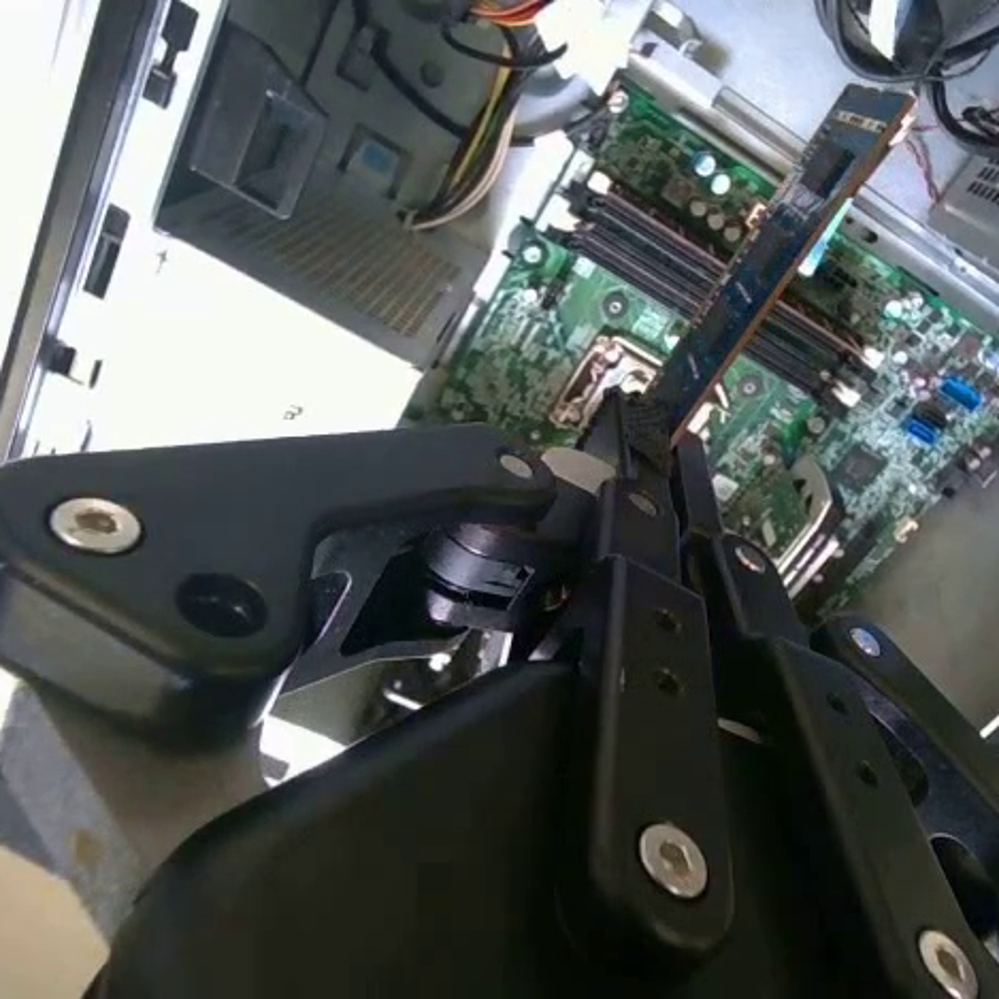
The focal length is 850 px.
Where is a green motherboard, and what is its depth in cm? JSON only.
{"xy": [580, 339], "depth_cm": 39.2}
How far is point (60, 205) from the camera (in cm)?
21.3
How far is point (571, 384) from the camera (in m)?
0.398
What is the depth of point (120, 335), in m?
0.235
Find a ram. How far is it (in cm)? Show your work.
Position in the image: (782, 254)
Opposite edges: (662, 410), (887, 89)
Size in the image = sqrt((887 - 662)^2 + (410 - 89)^2) = 392 px
Actual size ≈ 6.7 cm
Distance from the camera = focal length * actual size / size in the image = 850 * 6.7 / 392 = 14.5 cm
